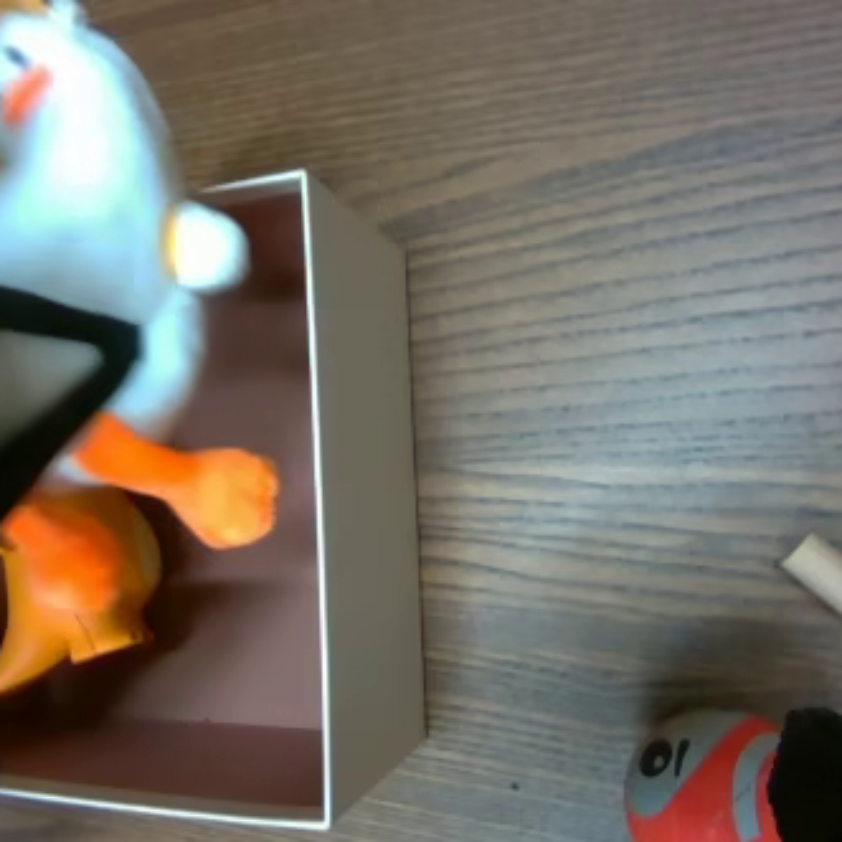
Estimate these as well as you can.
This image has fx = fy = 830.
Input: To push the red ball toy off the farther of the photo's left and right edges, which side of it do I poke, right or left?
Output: Right
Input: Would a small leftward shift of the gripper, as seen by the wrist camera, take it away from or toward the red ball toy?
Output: Away from
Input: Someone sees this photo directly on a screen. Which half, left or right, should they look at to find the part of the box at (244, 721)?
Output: Left
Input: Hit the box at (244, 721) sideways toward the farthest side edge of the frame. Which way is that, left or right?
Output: Right
